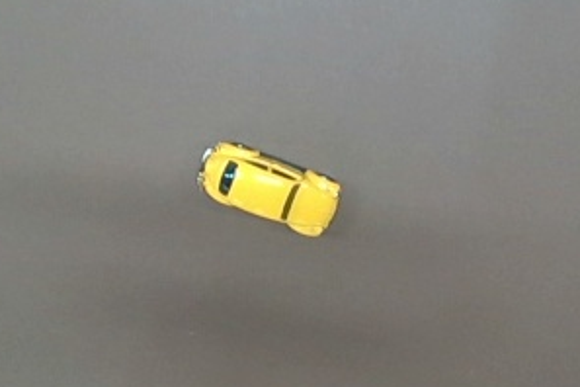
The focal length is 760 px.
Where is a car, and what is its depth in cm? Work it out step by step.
Location: (268, 188)
Edges: (202, 163), (334, 212)
Apparent span = sqrt((334 - 202)^2 + (212 - 163)^2) = 141 px
True span: about 10.6 cm
Depth = focal length * true span / apparent span = 760 * 10.6 / 141 = 57.1 cm
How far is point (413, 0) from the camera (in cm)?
56.3
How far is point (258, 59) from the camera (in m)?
0.575
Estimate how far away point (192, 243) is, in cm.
61.1
